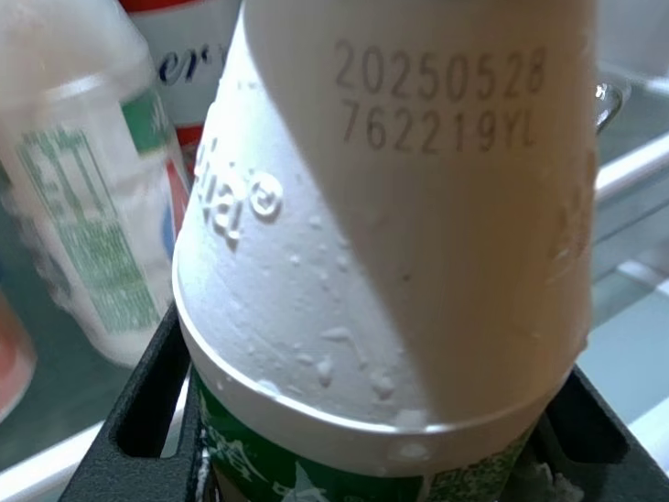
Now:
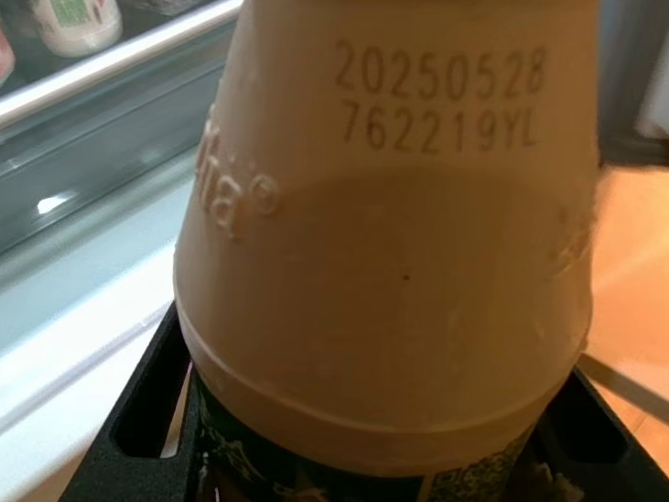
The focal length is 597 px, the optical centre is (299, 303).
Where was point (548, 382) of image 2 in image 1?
on the gripper
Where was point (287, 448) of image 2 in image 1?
on the gripper
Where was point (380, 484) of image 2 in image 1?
on the gripper
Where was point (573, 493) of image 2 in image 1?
on the gripper
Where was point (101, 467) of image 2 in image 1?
on the gripper
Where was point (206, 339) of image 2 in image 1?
on the gripper
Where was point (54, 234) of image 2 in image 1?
out of view
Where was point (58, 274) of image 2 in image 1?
out of view
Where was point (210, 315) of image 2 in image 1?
on the gripper
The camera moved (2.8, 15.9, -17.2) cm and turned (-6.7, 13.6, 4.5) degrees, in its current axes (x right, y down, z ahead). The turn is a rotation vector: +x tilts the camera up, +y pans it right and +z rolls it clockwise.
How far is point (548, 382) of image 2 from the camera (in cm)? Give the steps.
Match in image 1: it moves with the camera, so can't triangulate
Depth ≈ 7.4 cm
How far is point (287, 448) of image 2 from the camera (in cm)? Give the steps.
Match in image 1: it moves with the camera, so can't triangulate
Depth ≈ 7.6 cm
